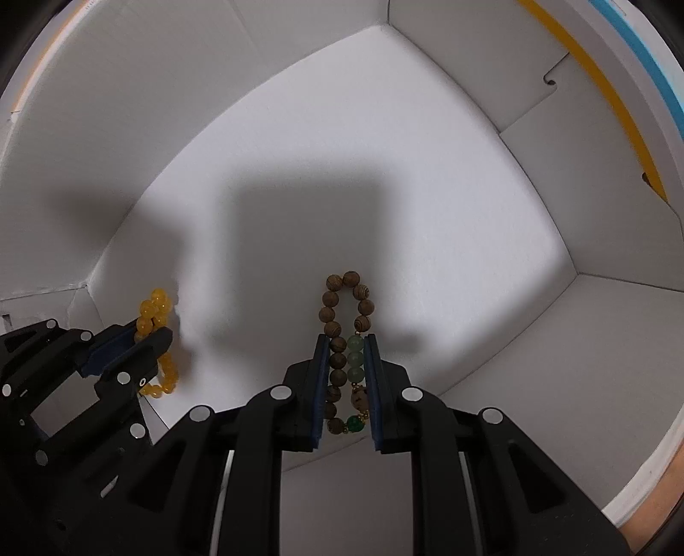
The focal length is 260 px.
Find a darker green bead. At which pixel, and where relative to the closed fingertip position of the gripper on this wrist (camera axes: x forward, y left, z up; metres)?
[354, 423], offset (-0.022, -0.001, -0.029)

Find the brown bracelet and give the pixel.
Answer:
(344, 299)

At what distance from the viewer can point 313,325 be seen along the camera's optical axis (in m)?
0.140

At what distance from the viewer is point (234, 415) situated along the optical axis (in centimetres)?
7.3

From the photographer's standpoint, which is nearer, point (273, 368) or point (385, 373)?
point (385, 373)

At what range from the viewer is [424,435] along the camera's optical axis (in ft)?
0.198

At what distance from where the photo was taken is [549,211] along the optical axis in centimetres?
12.6

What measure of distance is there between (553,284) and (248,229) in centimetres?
19.0

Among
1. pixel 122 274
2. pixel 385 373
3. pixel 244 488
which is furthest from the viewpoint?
pixel 122 274

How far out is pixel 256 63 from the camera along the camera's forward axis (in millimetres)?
108

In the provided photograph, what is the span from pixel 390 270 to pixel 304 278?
4.5cm

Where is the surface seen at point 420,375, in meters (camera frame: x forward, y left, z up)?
(0.141, -0.042, -0.056)

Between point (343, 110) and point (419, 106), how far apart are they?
4.4 cm

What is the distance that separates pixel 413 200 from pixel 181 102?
0.468 feet

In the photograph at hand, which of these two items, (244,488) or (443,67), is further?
(443,67)

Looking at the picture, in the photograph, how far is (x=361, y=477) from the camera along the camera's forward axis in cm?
11.4

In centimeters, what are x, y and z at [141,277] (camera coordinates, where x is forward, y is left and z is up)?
(14.3, 14.6, 0.1)

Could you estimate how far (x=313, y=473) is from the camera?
13.9cm

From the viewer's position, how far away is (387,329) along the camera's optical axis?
139 mm

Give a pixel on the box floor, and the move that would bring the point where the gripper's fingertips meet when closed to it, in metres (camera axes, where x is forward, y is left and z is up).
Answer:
[384,141], offset (0.000, -0.019, 0.111)
